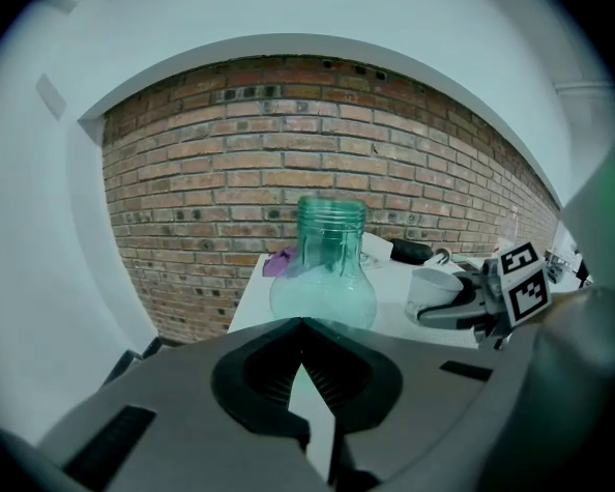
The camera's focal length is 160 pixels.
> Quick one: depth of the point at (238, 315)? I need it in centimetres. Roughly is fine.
That's 30 cm.
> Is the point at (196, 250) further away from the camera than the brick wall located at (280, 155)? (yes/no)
Yes.
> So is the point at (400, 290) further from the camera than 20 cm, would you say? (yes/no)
Yes.
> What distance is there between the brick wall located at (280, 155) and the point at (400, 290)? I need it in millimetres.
Approximately 533 mm.
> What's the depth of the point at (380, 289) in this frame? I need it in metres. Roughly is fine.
Its depth is about 0.39 m.
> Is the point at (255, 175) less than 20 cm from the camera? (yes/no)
No.
